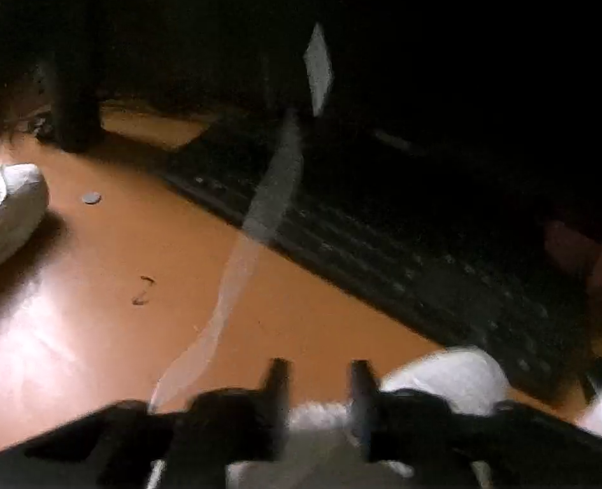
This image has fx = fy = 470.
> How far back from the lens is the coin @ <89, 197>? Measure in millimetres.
That's 458mm.
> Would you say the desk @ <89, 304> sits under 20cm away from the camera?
Nope.
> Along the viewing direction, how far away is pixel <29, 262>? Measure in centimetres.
Looks like 38.7cm.
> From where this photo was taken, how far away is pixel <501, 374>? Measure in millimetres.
About 288mm from the camera.
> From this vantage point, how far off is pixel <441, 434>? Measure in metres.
The camera is 0.081m from pixel <441, 434>.
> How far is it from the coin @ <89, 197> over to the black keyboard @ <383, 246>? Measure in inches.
I get 11.8in.
